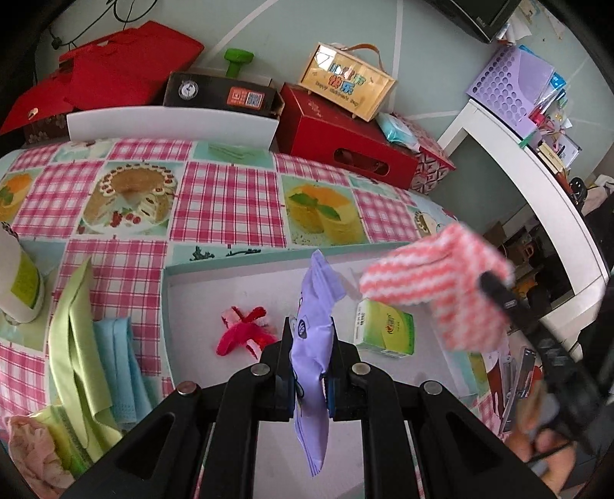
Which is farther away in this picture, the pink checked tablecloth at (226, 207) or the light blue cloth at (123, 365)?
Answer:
The pink checked tablecloth is more distant.
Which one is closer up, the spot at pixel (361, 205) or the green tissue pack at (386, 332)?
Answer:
Pretty sure it's the green tissue pack at (386, 332).
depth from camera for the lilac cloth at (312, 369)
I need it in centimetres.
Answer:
It's 8.1 cm away.
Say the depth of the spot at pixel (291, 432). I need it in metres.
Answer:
The camera is 0.152 m from the spot at pixel (291, 432).
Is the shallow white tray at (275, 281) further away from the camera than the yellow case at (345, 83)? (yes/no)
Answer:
No.
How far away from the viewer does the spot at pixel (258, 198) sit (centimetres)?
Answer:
It's about 27.1 cm away.
